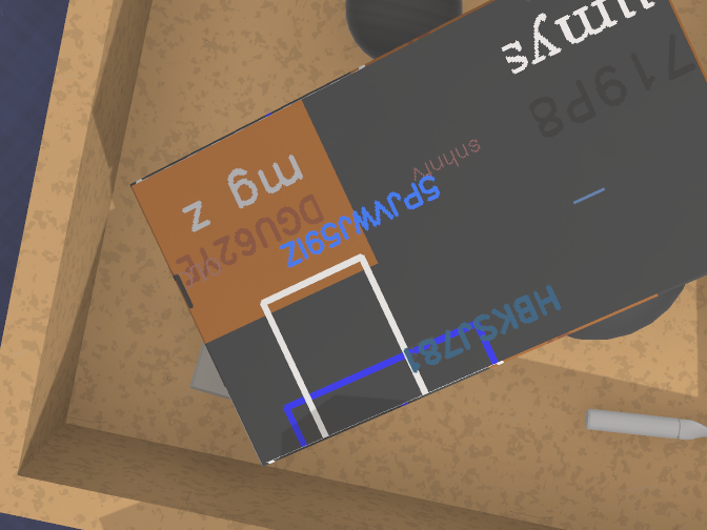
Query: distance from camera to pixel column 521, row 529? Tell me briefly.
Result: Depth: 48.8cm.
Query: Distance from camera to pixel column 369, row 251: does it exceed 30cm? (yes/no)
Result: Yes
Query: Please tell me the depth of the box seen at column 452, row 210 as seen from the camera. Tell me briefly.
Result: Approximately 37.4cm.
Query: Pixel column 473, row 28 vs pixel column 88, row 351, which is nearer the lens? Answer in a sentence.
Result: Pixel column 473, row 28 is closer.
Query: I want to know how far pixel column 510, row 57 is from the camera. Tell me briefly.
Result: Looks like 36.5cm.
